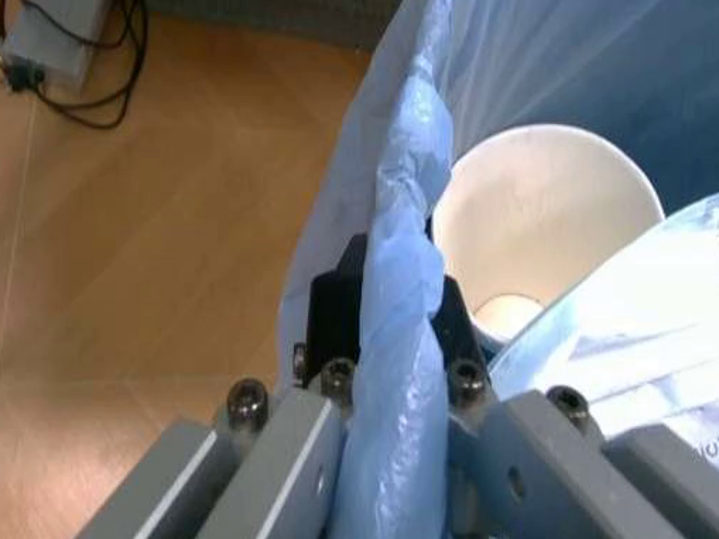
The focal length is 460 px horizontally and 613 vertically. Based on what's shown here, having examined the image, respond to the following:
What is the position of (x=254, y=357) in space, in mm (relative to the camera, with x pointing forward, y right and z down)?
(846, -192, 122)

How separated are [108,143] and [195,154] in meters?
0.166

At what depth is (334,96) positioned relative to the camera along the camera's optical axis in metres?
1.052

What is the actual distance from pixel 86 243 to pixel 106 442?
272 mm

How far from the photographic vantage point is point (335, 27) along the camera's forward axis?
106.4cm

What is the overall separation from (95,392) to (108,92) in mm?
453

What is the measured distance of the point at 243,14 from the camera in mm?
1009

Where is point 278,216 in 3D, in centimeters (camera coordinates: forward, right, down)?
(93.5, -16.3, -8.1)

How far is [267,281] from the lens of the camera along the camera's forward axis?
892 mm

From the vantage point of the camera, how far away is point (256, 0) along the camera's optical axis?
3.246 ft

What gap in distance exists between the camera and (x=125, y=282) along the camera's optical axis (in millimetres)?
816

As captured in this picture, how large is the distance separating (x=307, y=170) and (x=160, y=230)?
0.312 meters

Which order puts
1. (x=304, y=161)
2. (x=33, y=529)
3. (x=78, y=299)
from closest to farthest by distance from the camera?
1. (x=33, y=529)
2. (x=78, y=299)
3. (x=304, y=161)

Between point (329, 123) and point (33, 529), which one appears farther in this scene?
point (329, 123)

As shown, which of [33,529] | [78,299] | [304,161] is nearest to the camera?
[33,529]

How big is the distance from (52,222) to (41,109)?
184 millimetres

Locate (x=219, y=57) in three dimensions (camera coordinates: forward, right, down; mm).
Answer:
(998, -307, -352)

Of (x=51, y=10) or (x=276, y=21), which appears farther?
(x=276, y=21)

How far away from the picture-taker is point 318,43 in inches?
42.62

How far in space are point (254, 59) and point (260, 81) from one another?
0.045 m

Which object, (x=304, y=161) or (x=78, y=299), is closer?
(x=78, y=299)

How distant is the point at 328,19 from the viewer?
1.049 metres

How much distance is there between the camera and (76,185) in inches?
32.96
